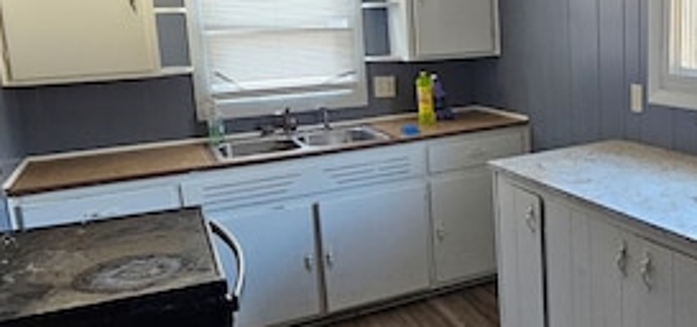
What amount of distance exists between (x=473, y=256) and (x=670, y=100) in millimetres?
1374

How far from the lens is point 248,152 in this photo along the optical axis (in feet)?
10.8

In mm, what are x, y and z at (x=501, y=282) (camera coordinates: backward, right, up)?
(-2426, 587, -444)

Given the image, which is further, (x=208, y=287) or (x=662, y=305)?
(x=662, y=305)

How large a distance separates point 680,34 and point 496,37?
127 cm

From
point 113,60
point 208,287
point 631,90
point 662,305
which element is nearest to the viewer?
point 208,287

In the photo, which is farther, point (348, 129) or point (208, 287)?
point (348, 129)

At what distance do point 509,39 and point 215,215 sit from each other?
5.57ft

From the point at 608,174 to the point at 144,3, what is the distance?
2.08m

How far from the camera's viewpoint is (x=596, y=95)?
107 inches

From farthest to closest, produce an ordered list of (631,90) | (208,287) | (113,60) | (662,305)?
(113,60)
(631,90)
(662,305)
(208,287)

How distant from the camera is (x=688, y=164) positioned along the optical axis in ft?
6.81

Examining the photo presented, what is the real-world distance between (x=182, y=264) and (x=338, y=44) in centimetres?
224

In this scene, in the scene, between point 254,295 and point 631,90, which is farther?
point 254,295

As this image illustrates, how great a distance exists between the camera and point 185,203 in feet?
9.39

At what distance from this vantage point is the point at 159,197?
2.84 m

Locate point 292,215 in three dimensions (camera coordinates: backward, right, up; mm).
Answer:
(-2996, -218, -225)

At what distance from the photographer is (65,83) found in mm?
3059

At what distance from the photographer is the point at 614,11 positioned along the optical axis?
99.2 inches

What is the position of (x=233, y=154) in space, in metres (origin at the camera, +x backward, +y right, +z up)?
(-3.22, -0.50, 0.05)

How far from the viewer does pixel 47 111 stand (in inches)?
126

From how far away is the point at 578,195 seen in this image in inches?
73.4

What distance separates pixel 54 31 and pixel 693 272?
257 centimetres
